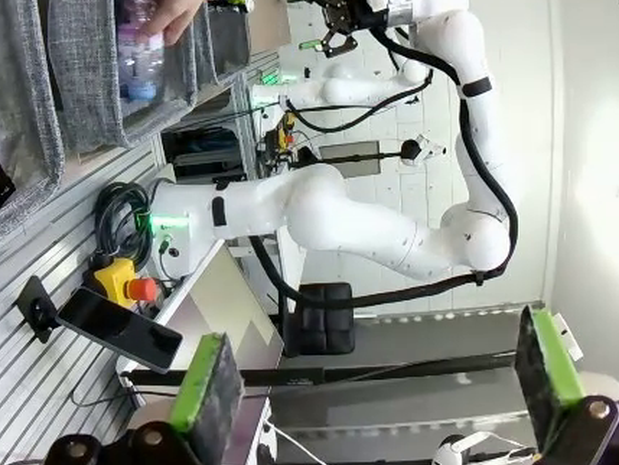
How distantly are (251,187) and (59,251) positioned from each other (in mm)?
399

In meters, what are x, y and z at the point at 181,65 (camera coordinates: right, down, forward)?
(-0.177, -0.230, 0.683)

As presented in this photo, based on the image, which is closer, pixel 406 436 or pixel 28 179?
pixel 28 179

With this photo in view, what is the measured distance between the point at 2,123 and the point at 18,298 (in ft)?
1.024

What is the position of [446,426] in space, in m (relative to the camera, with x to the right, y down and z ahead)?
(0.954, 1.347, 3.377)

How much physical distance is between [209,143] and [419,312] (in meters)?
2.616

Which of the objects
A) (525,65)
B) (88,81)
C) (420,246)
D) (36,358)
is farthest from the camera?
(525,65)

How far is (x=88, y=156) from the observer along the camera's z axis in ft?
1.800

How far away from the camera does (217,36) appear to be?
99.6cm

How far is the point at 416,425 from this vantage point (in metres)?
3.426

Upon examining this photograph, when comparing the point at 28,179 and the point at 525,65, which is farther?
the point at 525,65

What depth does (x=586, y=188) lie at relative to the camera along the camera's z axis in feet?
10.108

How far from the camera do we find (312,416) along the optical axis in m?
3.642

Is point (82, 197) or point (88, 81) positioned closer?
point (88, 81)

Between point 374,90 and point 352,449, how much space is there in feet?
7.895

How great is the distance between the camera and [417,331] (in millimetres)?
4137

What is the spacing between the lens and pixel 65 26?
1.294 ft

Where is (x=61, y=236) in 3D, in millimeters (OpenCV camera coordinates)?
(-366, 9, 714)

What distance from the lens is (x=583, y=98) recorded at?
2.960 metres

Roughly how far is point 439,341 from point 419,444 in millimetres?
937

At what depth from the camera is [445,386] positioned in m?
3.742

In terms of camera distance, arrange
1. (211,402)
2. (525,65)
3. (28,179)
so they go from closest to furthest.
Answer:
(211,402) → (28,179) → (525,65)

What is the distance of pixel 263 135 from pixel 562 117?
7.797ft
